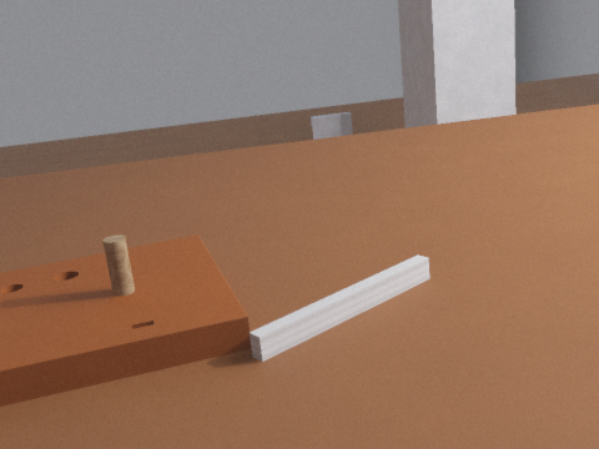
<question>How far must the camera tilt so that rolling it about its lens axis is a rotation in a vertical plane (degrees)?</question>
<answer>18</answer>
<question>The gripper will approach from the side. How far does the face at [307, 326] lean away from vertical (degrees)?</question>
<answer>0</answer>
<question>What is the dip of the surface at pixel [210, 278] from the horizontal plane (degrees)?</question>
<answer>0</answer>
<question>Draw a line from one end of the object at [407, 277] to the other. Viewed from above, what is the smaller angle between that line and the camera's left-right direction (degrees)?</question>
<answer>41</answer>
